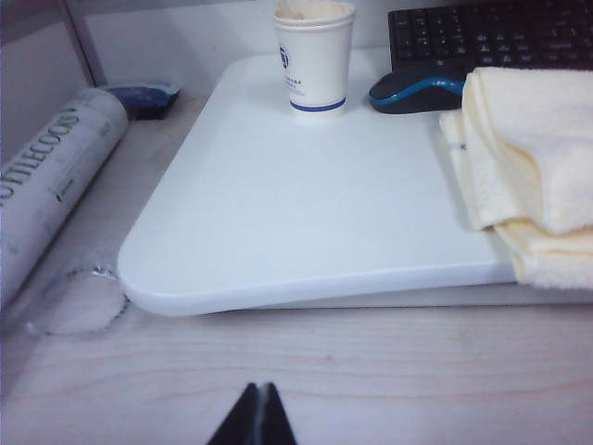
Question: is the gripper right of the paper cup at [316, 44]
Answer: No

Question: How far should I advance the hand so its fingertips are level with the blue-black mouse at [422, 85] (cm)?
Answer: 33.4 cm along the approach axis.

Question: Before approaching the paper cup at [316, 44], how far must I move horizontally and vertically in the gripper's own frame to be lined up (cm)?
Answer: Aligning the claw with the paper cup at [316, 44] in the gripper frame takes 1.6 cm right and 4.0 cm up.

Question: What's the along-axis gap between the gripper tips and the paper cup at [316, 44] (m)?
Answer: Around 0.317 m to go.

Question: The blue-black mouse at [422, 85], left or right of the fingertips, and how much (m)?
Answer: Roughly 0.114 m right for the blue-black mouse at [422, 85].

